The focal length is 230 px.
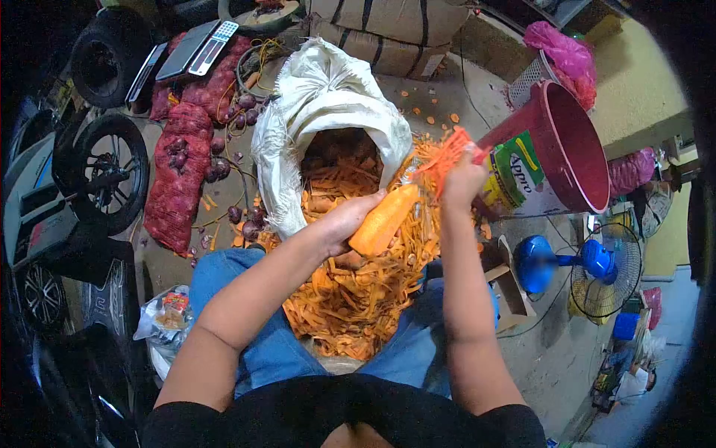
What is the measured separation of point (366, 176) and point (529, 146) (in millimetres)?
513

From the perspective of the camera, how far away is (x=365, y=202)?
0.918ft

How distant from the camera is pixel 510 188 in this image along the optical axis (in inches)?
25.40

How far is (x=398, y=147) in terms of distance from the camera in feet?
1.717

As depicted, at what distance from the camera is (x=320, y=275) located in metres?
0.605

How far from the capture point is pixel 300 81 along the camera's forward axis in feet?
1.663

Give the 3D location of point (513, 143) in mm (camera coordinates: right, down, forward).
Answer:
(478, -259, 543)

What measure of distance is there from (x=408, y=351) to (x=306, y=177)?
568 mm

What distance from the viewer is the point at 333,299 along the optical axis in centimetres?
59.5

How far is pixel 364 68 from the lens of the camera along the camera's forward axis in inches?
19.66

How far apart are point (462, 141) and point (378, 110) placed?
9.16 inches

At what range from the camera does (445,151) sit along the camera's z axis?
302 millimetres

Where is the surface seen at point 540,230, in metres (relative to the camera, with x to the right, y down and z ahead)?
(0.955, 0.007, 0.908)

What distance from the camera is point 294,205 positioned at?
612 mm

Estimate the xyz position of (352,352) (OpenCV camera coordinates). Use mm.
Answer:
(-14, 456, 765)

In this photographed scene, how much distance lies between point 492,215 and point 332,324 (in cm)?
81.6

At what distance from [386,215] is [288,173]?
0.421 meters
